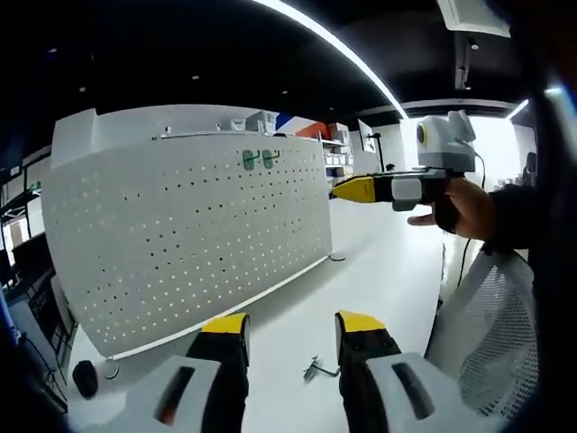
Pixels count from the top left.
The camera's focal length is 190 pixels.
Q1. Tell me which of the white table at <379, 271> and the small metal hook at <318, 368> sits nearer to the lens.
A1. The small metal hook

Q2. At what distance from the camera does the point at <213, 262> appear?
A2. 345 millimeters

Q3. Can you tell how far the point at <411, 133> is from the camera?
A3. 4187 millimeters

